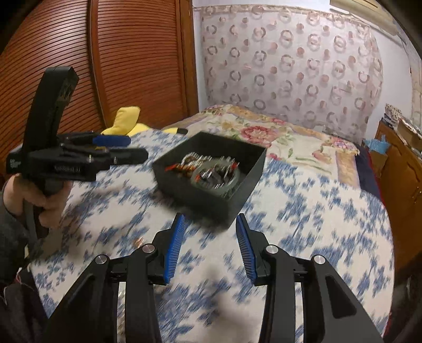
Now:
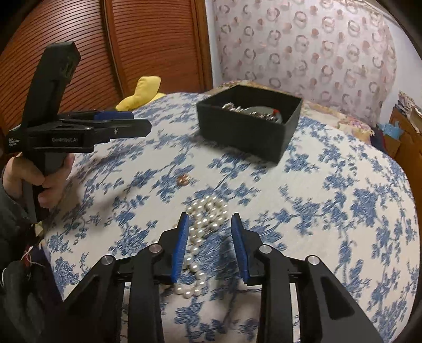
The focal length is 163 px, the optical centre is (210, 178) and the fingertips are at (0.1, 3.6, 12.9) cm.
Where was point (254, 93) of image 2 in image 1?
[218, 142]
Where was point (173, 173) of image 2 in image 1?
[131, 233]
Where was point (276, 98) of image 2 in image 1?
[238, 147]
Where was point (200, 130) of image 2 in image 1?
[158, 188]
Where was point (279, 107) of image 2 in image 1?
[242, 157]
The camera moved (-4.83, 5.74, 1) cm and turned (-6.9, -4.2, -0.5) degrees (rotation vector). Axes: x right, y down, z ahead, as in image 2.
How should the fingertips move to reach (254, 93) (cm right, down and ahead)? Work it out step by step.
Match in image 1: (218, 142)
Lens distortion: too large to triangulate
Depth ~ 26.5 cm
Right of the camera ~ 8.2 cm
Down from the camera ~ -15.6 cm
Offset = (right, down, depth) - fingertips = (8.2, -15.6, 26.5) - (0.1, 3.6, 12.9) = (8.1, -19.2, 13.6) cm
Is that point where the fingertips would close? no
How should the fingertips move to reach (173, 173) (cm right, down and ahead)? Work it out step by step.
Match in image 1: (131, 233)
Lens distortion: too large to triangulate
Depth ~ 20.1 cm
Right of the camera = (x - centre x) * depth / focal length = (173 - 210) * 20.1 / 163 = -4.6 cm
Down from the camera = (y - centre y) * depth / focal length = (173 - 178) * 20.1 / 163 = -0.6 cm
Offset = (right, down, depth) - fingertips = (-4.6, -0.6, 20.1) - (0.1, 3.6, 12.9) = (-4.7, -4.2, 7.2) cm
Is that point where the fingertips would close? no
